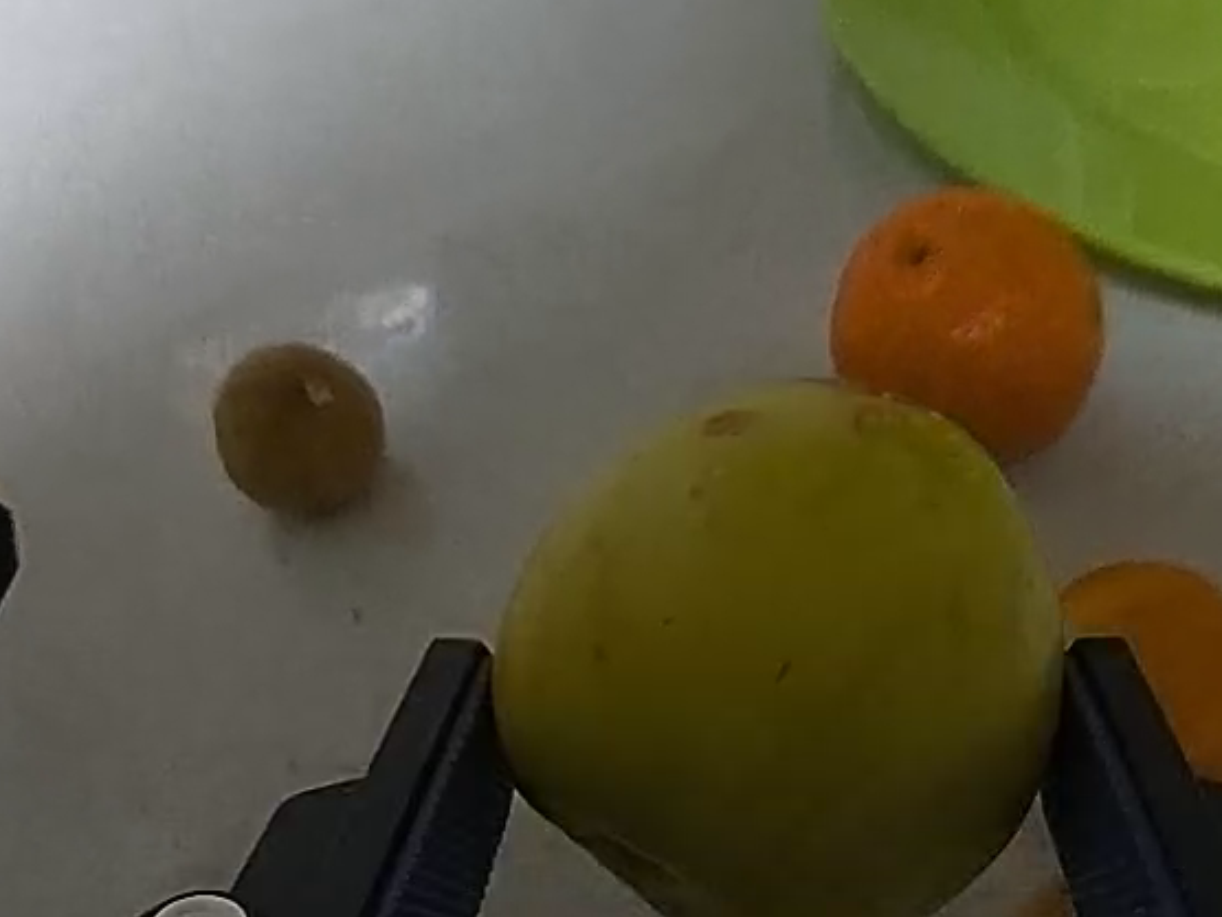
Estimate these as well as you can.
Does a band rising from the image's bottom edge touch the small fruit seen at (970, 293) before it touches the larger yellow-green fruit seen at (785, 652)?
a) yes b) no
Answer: b)
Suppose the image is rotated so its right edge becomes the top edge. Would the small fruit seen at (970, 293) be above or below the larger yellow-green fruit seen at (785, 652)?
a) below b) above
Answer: b)
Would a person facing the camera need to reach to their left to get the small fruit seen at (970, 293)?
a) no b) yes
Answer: b)
